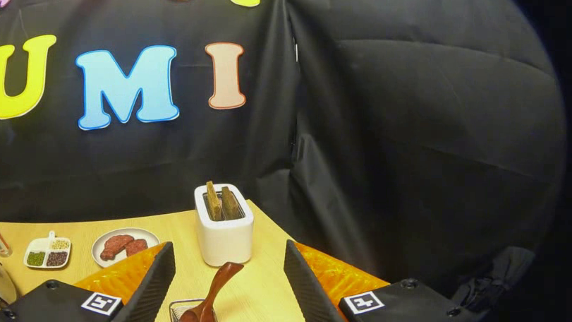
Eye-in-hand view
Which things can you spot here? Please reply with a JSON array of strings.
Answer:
["white toaster with brown slices", "brown wooden spoon", "plate with pieces of meat", "small divided dish", "light wooden table", "colourful letters", "black cloth backdrop", "gripper fingers with square markers"]
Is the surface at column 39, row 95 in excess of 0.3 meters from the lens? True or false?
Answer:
True.
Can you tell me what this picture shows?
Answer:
A gripper with two dark and orange fingers reaches over a light wooden table holding toy-like food and a white toaster, in front of a black cloth backdrop with colourful letters.
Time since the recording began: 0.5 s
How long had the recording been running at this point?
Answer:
It had been running for 0.5 s.
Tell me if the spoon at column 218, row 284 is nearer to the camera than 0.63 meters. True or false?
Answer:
True.
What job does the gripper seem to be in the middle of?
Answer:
Possibly handling the food or utensils
